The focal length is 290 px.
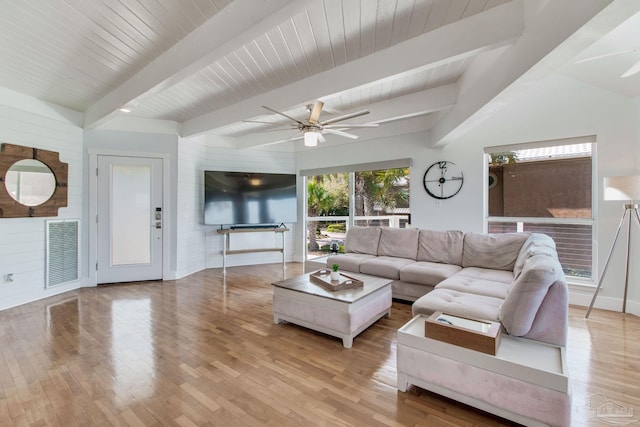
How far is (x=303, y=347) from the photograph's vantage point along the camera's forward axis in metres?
2.59

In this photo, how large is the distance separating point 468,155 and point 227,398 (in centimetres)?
448

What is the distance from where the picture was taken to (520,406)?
1589 millimetres

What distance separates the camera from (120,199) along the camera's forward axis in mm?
4766

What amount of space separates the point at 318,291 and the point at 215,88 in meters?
2.85

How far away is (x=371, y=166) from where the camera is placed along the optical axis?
5.42m

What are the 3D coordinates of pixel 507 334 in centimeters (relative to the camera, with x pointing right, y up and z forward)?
(131, -84, 199)

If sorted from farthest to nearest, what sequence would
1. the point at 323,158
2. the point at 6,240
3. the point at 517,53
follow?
the point at 323,158 → the point at 6,240 → the point at 517,53

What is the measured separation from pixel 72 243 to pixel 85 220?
393 millimetres

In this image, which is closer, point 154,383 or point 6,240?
point 154,383

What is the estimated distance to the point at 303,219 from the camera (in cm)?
652

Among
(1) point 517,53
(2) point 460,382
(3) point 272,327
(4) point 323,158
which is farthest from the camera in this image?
(4) point 323,158

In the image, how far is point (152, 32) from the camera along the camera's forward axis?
8.02 feet

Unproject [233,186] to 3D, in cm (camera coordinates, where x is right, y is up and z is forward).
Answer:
(-174, 54, 575)

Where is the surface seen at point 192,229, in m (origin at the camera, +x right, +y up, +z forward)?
(-2.46, -0.31, 5.51)

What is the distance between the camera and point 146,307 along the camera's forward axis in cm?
362

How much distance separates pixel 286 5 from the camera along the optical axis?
185 centimetres

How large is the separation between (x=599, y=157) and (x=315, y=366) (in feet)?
13.7

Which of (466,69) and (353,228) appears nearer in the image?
(466,69)

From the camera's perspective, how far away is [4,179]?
3604 mm

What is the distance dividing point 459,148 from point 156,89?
427 centimetres

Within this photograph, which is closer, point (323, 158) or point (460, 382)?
point (460, 382)

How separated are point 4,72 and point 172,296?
3.23 m
